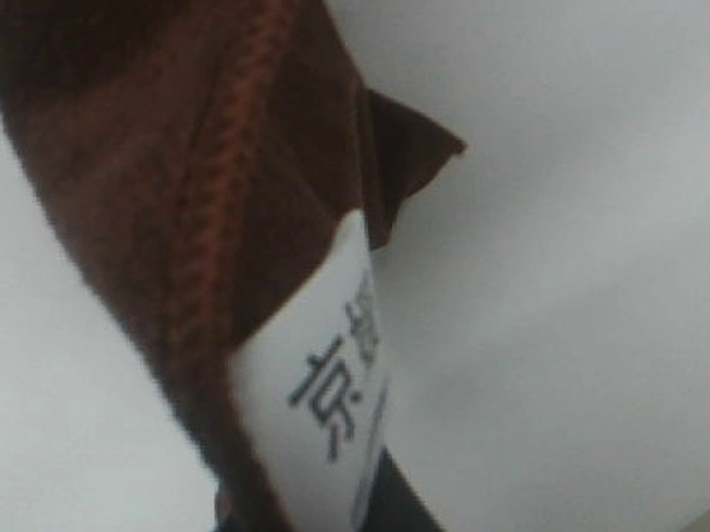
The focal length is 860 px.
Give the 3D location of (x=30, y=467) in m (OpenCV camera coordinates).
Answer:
(-0.111, 0.069, 0.293)

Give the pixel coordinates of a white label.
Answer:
(335, 375)

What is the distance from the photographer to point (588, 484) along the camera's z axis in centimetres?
32.7

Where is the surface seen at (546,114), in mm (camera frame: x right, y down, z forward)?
(78, -61, 354)

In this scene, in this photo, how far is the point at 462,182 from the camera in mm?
342

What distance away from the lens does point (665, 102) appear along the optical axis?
14.44 inches

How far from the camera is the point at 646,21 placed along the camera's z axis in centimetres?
37.2

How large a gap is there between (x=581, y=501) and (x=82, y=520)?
0.588ft

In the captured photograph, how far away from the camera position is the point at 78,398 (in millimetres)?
301

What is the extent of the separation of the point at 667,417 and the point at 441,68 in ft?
0.530

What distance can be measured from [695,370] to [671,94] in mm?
115

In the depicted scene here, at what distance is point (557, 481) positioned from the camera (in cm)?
32.5

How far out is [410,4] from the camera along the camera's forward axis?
35.0 centimetres

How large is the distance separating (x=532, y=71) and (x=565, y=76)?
1.4cm

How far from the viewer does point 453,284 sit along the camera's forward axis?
1.093 feet
